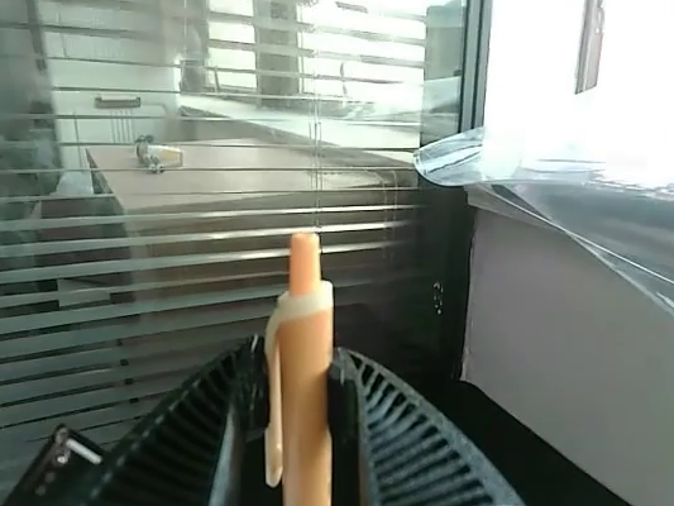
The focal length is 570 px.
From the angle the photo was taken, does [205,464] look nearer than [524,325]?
Yes

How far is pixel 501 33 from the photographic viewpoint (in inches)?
27.22

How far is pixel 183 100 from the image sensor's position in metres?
0.579

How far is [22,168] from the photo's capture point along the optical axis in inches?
21.14

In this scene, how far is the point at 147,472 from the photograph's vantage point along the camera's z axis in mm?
90

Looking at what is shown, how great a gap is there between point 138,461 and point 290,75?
0.572 m

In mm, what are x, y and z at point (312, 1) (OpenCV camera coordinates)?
(-25, -263, 609)

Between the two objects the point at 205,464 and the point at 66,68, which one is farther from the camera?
the point at 66,68

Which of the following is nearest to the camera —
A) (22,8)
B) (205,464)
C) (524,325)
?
(205,464)

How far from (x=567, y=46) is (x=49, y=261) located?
647 millimetres

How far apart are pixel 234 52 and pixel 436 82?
9.71 inches

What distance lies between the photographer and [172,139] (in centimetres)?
58.5

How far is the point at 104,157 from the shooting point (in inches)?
22.16

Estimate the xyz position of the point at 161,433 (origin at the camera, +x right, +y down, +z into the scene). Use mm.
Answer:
(-31, 31, 99)

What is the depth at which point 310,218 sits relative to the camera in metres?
0.673

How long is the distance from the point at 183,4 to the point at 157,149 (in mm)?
142

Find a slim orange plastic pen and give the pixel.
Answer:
(304,283)

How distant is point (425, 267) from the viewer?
2.493 ft
